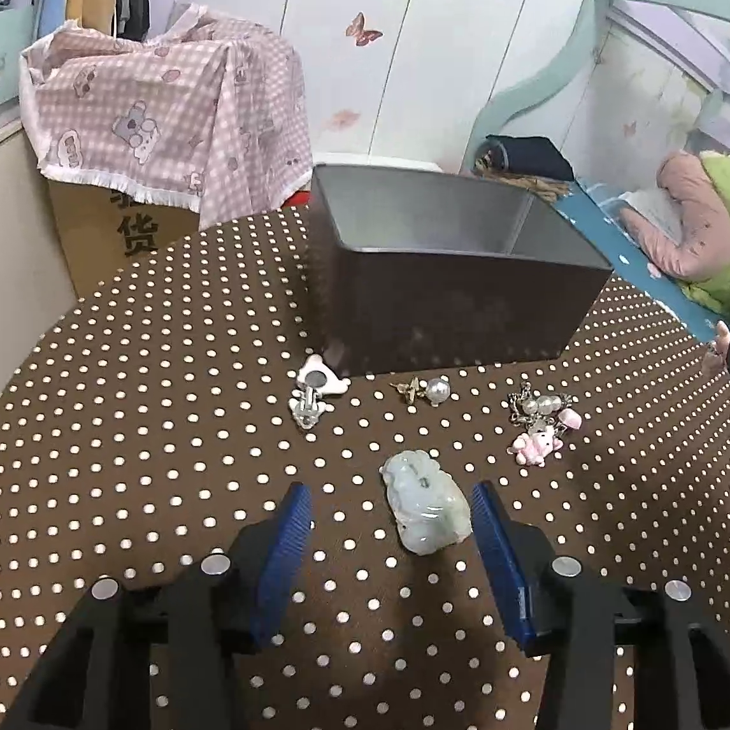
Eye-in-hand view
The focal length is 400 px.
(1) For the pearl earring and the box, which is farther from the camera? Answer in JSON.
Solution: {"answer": "pearl earring"}
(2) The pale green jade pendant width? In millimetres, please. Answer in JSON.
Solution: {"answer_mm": 26}
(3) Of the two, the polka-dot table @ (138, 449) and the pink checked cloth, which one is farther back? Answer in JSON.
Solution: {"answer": "pink checked cloth"}
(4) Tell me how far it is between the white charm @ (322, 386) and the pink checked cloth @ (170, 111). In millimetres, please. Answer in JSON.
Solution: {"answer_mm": 654}
